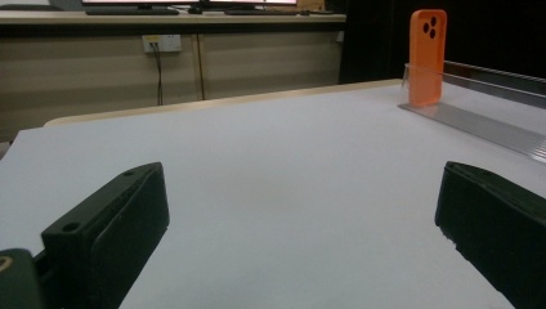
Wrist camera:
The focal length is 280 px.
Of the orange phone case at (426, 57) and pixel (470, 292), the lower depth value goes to pixel (470, 292).
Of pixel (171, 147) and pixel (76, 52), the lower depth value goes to pixel (171, 147).
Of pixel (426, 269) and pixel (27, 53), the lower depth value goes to pixel (426, 269).
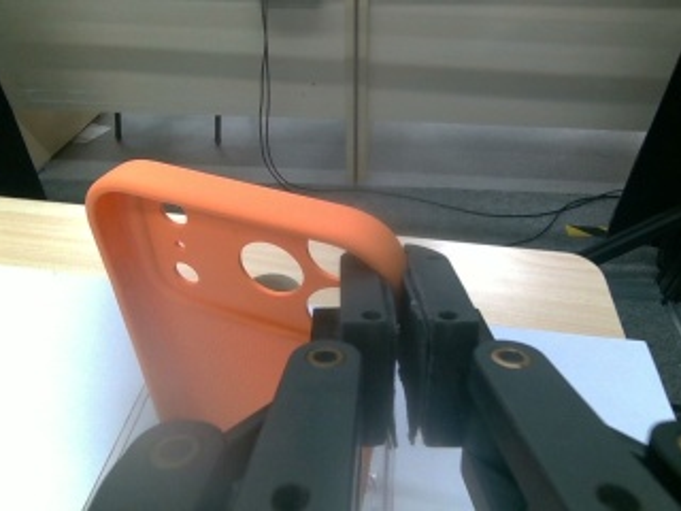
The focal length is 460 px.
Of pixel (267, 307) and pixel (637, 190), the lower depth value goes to pixel (267, 307).
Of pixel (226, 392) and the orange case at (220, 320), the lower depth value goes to the orange case at (220, 320).
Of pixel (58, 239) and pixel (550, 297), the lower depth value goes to pixel (550, 297).
